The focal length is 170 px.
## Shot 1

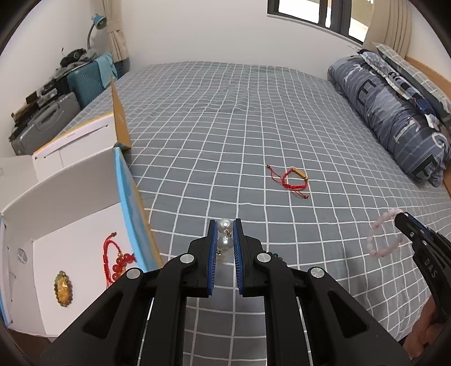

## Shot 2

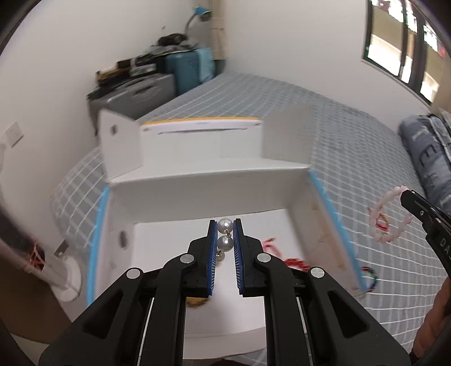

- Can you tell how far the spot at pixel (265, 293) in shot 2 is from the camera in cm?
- 6.4 cm
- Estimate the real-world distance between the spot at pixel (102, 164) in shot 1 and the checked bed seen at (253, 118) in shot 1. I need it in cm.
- 47.2 cm
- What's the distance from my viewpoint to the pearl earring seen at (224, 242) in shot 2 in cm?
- 11.3 cm
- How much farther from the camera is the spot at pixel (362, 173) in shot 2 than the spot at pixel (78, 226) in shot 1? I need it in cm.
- 25.2 cm
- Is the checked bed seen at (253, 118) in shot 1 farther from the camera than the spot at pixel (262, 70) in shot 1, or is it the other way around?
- the spot at pixel (262, 70) in shot 1
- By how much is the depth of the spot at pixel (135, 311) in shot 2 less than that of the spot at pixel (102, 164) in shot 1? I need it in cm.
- 17.3 cm
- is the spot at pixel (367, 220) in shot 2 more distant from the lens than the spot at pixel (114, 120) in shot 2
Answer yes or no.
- yes
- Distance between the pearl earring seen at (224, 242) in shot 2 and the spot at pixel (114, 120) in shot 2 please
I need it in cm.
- 29.4 cm
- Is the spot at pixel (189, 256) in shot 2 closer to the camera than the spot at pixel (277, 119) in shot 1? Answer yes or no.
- yes
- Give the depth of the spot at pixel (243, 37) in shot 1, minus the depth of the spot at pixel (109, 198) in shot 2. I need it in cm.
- 55.8 cm
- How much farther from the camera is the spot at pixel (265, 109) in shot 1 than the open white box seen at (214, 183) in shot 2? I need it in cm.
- 33.3 cm
